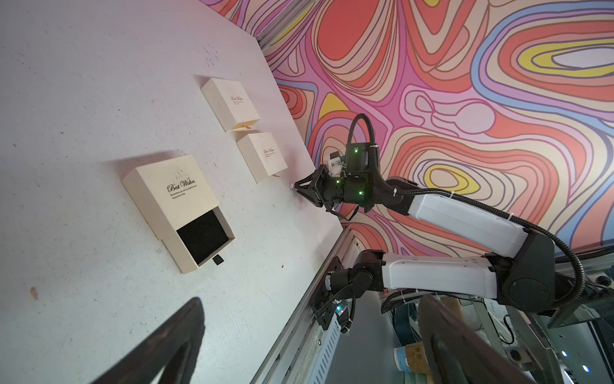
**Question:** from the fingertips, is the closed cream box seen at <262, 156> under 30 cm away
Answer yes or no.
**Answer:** No

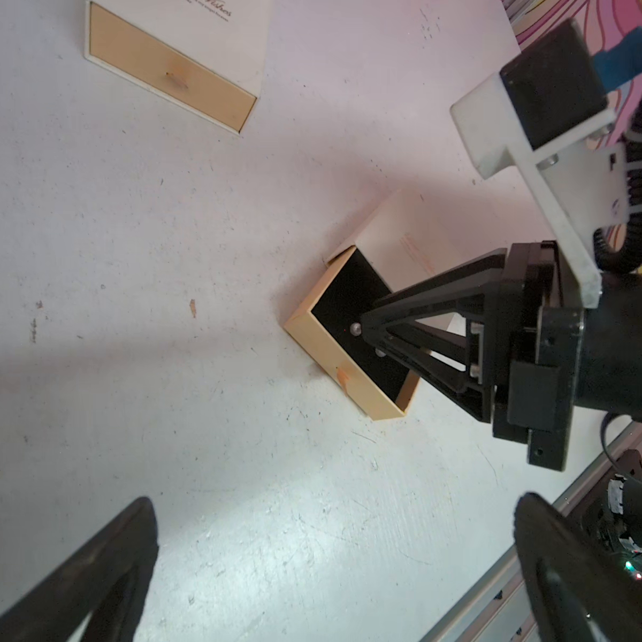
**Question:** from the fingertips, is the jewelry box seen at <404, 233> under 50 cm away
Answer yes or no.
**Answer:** Yes

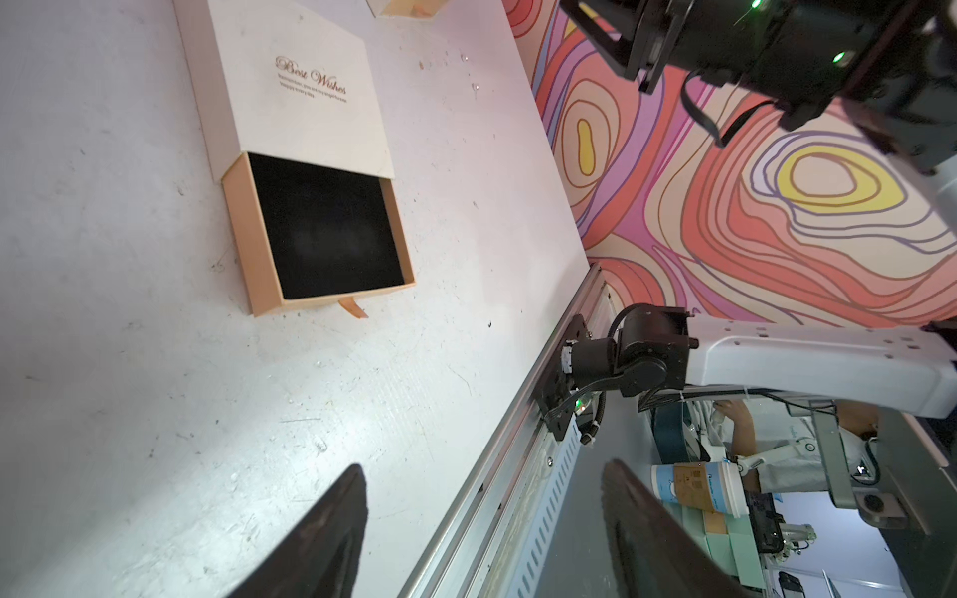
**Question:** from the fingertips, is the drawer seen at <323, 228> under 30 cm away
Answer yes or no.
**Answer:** Yes

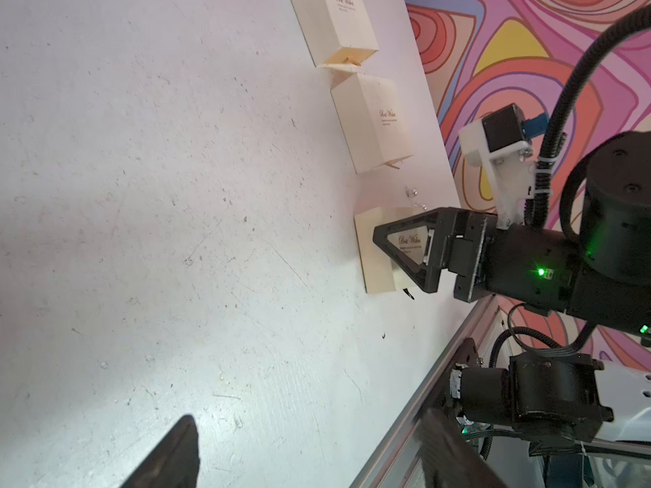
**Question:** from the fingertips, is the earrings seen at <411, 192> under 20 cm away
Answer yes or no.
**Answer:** No

